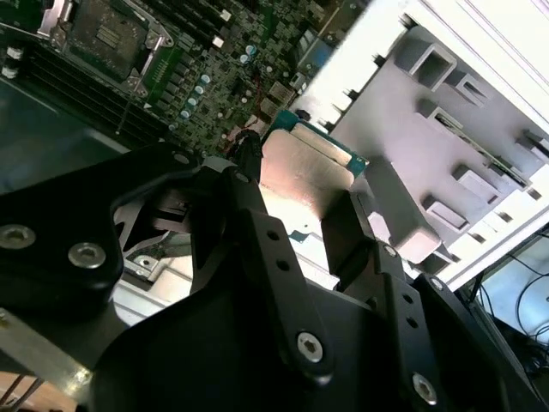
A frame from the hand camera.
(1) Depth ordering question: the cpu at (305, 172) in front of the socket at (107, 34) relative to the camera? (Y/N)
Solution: Y.
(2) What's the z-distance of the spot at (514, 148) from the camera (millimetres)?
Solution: 361 millimetres.
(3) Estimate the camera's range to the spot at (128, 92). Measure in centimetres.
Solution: 32.9 centimetres.
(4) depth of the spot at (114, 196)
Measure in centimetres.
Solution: 8.3 centimetres.
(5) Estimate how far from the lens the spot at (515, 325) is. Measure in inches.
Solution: 59.2 inches.
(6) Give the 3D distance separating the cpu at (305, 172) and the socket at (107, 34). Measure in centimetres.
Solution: 26.4 centimetres.
